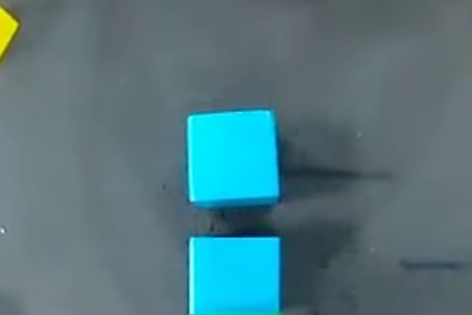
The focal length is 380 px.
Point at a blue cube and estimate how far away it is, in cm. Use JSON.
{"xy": [233, 171], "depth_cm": 12.5}
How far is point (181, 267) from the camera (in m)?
0.151
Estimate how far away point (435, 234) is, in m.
0.147
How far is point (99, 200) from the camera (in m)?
0.156
